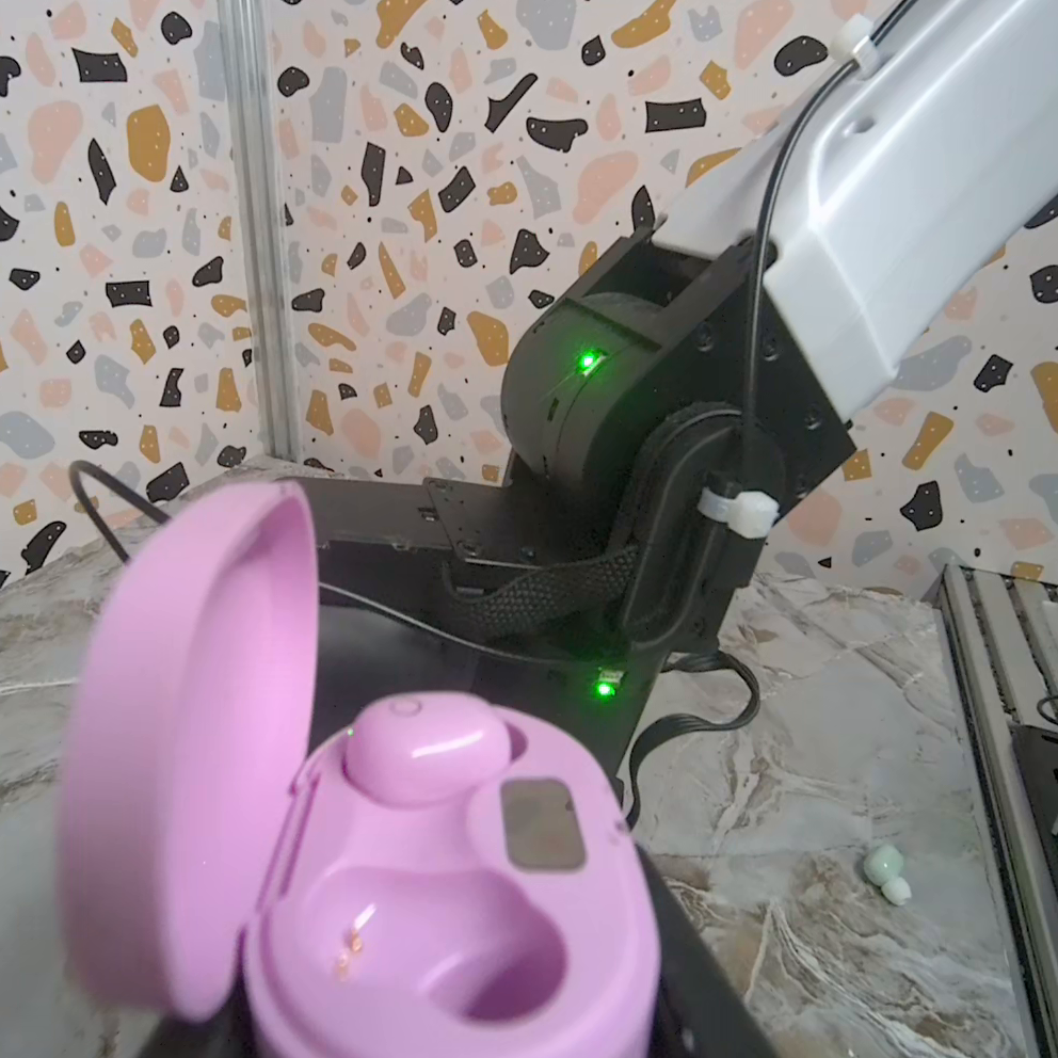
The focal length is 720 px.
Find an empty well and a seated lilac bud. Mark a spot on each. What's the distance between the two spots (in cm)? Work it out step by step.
Empty well: at (437, 955), depth ≈ 6.7 cm
Seated lilac bud: at (421, 749), depth ≈ 8.4 cm
Gap across the image ≈ 1.2 cm
Depth gap = 8.4 − 6.7 = 1.7 cm
Distance = √(gap across the image² + depth gap²) = √(1.2² + 1.7²) = 2.1 cm
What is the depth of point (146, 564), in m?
0.069
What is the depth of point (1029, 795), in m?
0.404
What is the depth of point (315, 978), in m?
0.063
